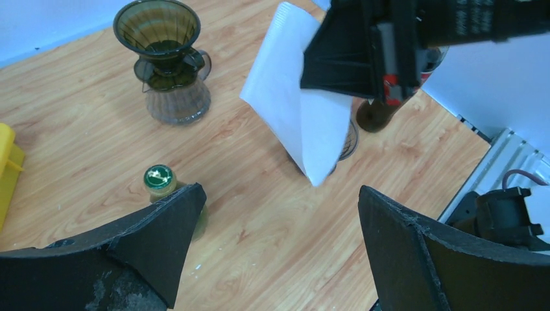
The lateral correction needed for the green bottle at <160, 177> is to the left.
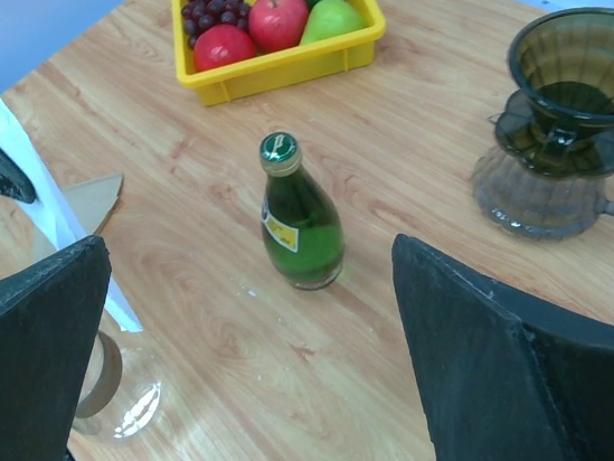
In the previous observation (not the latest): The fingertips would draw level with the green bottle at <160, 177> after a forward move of 6 centimetres.
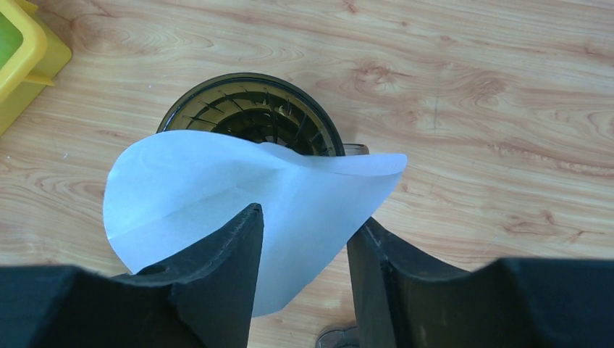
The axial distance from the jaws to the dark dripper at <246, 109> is 6 centimetres.
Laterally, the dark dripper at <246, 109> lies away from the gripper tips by 3 centimetres to the left.
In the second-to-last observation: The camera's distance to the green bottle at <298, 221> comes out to 36 centimetres.
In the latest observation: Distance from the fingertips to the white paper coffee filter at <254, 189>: 2 centimetres.
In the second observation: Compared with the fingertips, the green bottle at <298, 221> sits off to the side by 4 centimetres to the right.
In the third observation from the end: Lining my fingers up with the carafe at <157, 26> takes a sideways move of 17 centimetres to the left.
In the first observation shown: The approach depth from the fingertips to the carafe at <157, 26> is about 31 centimetres.
